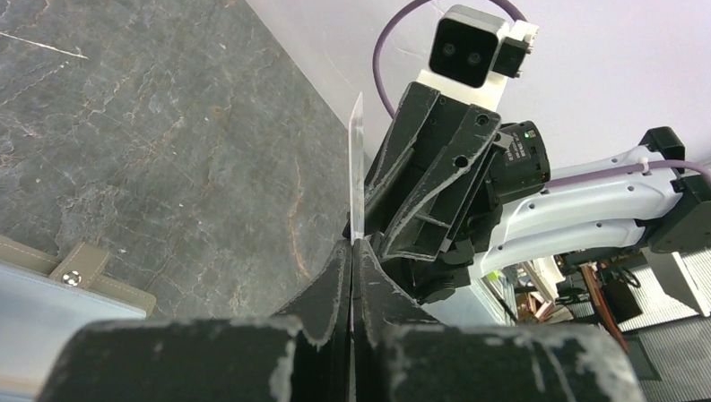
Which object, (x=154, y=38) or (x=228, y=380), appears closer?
(x=228, y=380)

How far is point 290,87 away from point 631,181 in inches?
18.79

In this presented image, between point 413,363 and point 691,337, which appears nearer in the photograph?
point 413,363

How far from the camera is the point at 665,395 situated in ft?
11.064

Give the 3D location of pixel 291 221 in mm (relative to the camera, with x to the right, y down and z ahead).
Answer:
(-79, 25, 481)

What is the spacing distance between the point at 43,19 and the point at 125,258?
224 millimetres

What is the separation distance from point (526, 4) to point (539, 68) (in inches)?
4.08

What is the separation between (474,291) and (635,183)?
1.791 feet

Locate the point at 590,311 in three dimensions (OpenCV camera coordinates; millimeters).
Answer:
(1979, 929, 3232)

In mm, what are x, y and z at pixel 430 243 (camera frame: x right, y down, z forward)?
(48, 27, 247)

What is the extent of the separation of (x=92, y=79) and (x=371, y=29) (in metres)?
0.440

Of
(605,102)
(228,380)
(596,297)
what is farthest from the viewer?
(596,297)

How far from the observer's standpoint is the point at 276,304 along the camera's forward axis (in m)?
0.404

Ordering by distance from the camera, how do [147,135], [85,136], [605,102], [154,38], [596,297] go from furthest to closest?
1. [596,297]
2. [605,102]
3. [154,38]
4. [147,135]
5. [85,136]

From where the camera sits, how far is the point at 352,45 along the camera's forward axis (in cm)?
66.9

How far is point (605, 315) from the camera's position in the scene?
2.856m

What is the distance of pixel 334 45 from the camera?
2.215 ft

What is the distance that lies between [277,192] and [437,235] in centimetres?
28.2

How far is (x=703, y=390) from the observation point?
3.283 meters

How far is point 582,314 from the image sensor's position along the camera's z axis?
3.395m

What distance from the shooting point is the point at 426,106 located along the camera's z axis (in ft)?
0.803

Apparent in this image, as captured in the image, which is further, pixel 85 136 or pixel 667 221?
pixel 667 221

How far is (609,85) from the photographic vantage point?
0.625 metres
